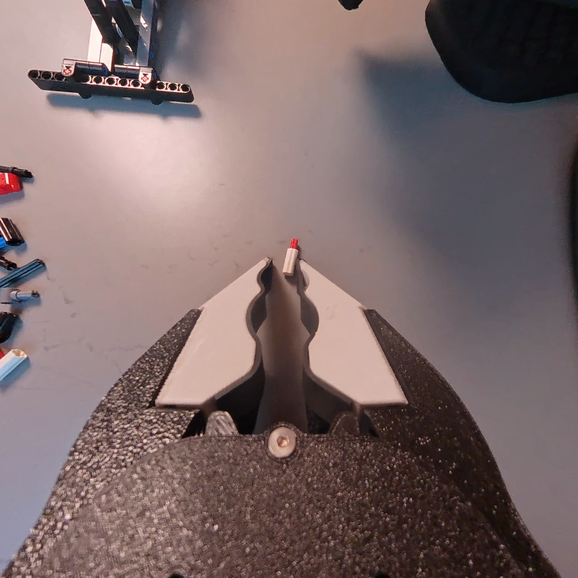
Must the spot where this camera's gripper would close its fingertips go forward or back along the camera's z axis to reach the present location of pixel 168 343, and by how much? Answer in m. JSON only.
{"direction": "back", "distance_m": 0.072}

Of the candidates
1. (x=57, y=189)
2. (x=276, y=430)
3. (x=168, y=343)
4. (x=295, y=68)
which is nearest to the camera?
(x=276, y=430)

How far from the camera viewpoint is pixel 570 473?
13.8 centimetres

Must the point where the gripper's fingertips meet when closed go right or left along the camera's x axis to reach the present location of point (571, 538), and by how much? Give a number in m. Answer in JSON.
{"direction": "right", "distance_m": 0.152}

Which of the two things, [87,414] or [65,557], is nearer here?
[65,557]

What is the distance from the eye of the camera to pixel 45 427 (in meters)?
0.126

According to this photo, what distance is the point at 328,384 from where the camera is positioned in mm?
69

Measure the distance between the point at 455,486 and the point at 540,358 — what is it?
0.164 meters

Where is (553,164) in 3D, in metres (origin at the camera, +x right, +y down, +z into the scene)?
(0.202, -0.095, 0.185)

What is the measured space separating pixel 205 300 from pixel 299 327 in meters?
0.059

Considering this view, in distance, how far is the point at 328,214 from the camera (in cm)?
16.4

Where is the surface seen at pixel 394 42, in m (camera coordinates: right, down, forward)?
(0.087, -0.205, 0.201)

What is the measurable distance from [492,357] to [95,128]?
0.301 metres

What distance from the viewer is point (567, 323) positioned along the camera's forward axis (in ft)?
0.518

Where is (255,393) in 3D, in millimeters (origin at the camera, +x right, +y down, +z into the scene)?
(-10, 31, 72)

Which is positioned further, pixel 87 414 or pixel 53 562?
pixel 87 414

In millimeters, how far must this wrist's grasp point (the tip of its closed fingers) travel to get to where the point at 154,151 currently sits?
122

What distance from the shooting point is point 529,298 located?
0.160 metres

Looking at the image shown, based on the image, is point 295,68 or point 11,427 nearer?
point 11,427

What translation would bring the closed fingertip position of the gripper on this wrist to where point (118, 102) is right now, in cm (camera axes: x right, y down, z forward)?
(-12.1, -11.8, 1.9)

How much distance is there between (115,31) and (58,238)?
152mm

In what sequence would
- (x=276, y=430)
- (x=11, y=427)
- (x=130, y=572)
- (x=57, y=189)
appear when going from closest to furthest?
(x=130, y=572), (x=276, y=430), (x=11, y=427), (x=57, y=189)

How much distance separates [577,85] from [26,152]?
1.346 ft

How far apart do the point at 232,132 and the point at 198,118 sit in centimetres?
2.6

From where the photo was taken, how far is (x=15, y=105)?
0.543ft

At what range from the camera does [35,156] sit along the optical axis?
0.521 ft

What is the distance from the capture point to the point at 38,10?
0.184 metres
